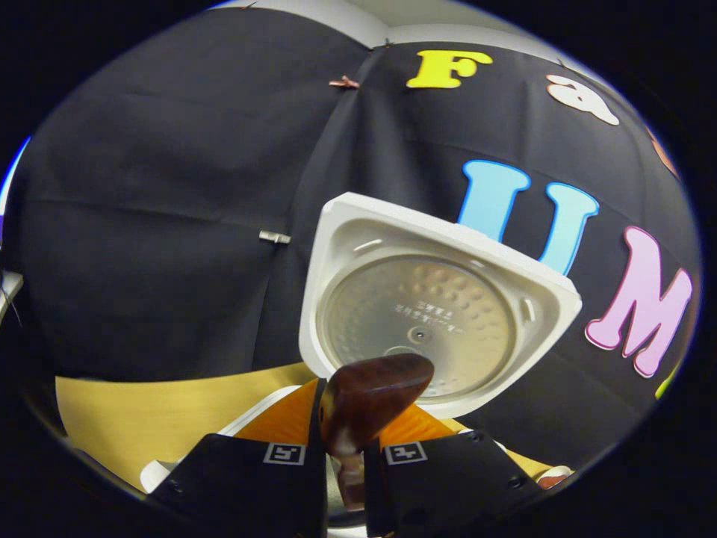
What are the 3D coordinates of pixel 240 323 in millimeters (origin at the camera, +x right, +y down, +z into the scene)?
(-473, 250, 862)

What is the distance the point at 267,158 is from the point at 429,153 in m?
0.51

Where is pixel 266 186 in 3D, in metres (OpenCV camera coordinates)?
(-0.303, -0.316, 0.720)

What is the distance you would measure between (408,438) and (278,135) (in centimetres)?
85.7

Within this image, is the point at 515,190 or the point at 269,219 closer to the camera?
the point at 515,190

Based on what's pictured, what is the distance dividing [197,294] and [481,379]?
2.855ft

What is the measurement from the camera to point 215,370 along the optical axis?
2.708ft

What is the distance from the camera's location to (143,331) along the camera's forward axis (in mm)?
572

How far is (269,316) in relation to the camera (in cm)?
79.8

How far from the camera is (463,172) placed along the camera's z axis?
1.589 feet

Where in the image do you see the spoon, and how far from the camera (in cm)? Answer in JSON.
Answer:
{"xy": [375, 399], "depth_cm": 6.3}

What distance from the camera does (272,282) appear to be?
2.561ft

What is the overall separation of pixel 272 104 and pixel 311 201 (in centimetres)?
43.1

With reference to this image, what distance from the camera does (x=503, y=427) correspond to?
1.287ft

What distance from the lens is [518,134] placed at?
389 mm

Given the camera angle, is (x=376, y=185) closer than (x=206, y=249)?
Yes

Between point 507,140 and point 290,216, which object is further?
point 290,216

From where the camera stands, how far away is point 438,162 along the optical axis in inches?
19.95

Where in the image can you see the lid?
(438, 320)
